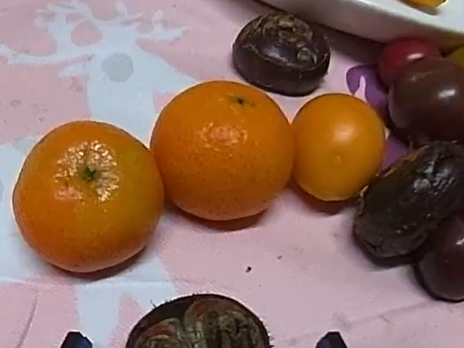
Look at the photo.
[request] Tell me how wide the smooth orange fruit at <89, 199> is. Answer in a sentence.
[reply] It measures about 4.0 cm.
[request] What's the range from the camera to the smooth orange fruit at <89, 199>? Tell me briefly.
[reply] 12.1 cm or so.
